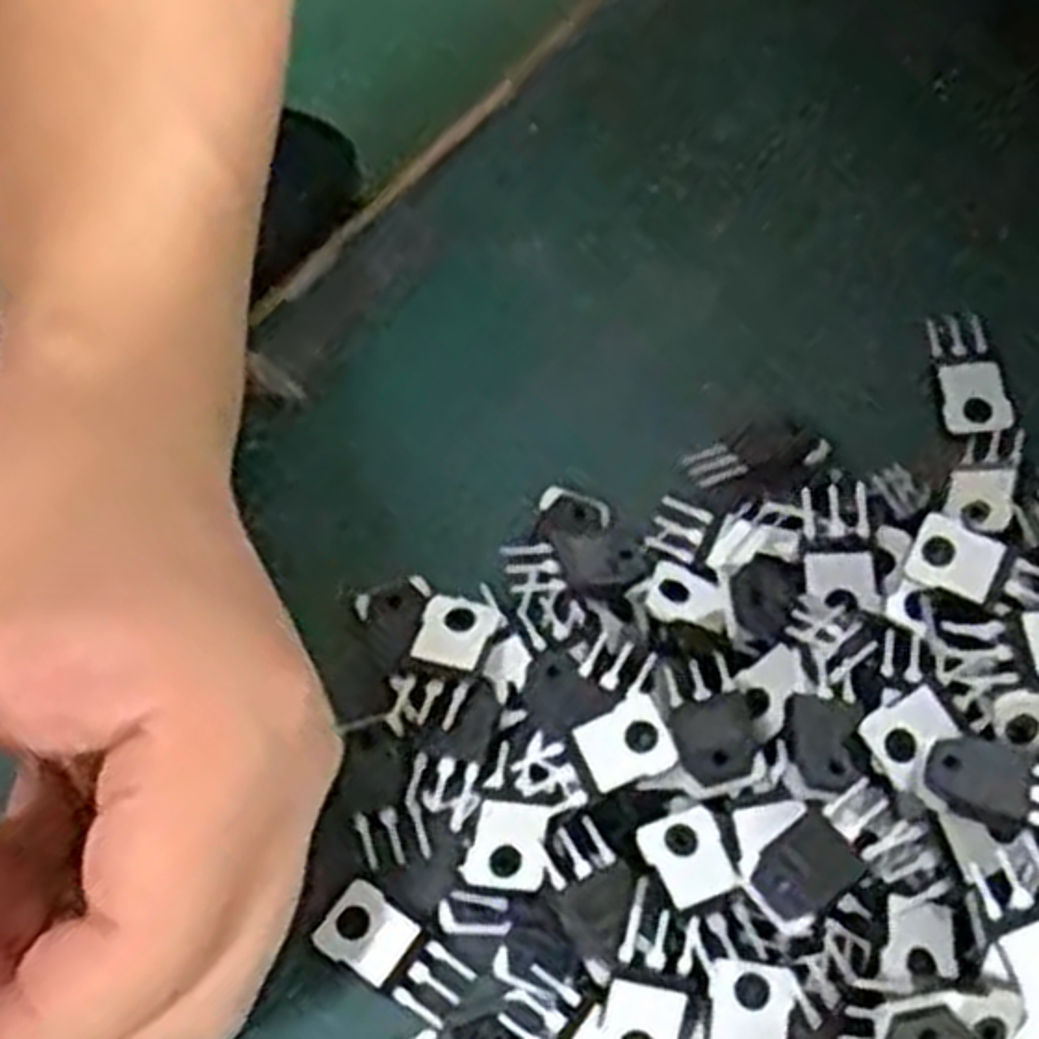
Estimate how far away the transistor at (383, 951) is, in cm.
28.7
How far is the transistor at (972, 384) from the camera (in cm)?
33.7
